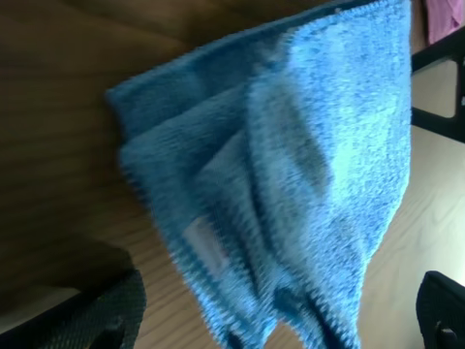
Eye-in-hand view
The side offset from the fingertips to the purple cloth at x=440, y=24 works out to 20.7 cm to the right.
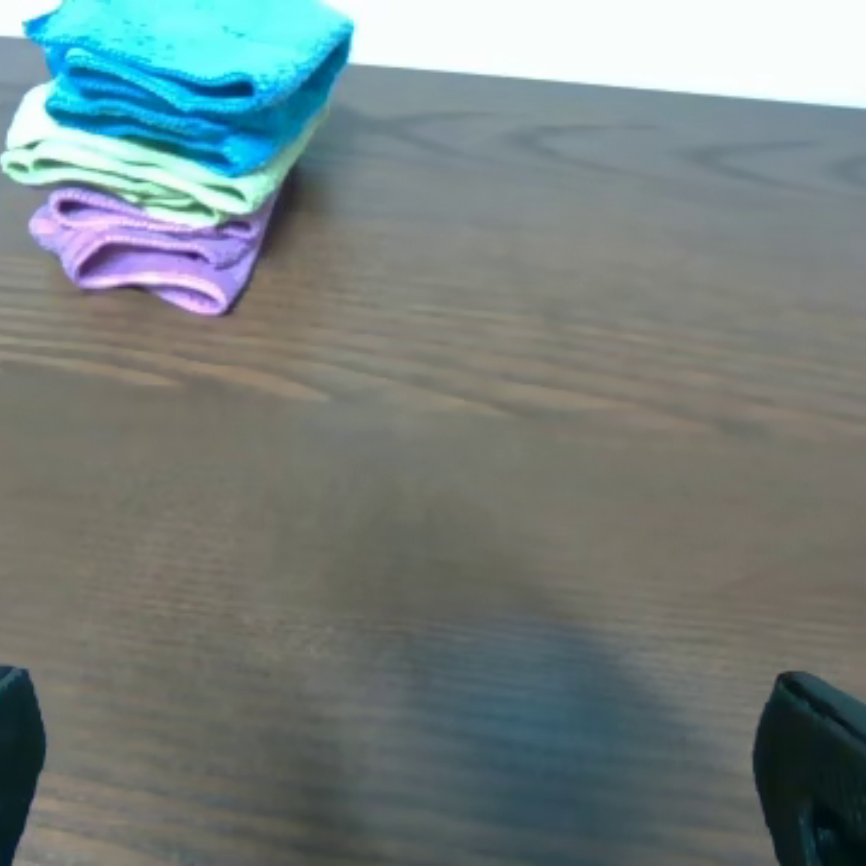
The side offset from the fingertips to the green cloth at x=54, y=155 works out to 14.5 cm to the left.
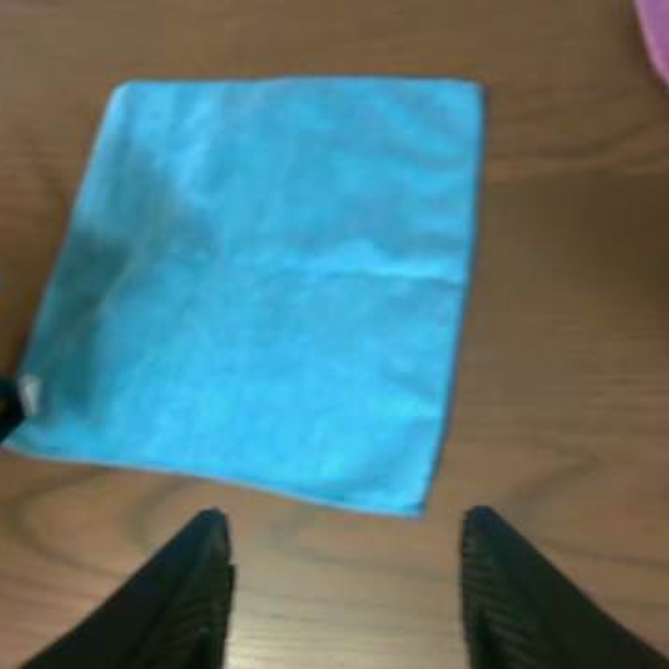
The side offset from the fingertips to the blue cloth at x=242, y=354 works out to 6.5 cm to the left.
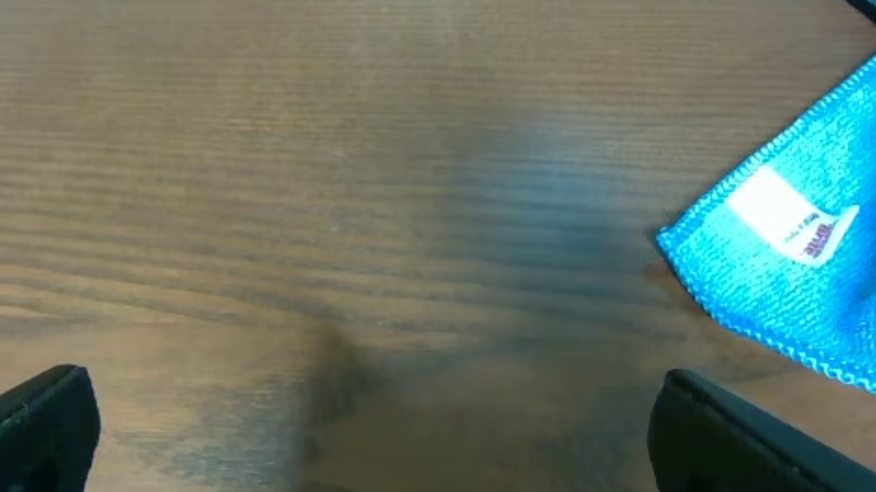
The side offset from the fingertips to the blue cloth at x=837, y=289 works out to 14.4 cm to the right.
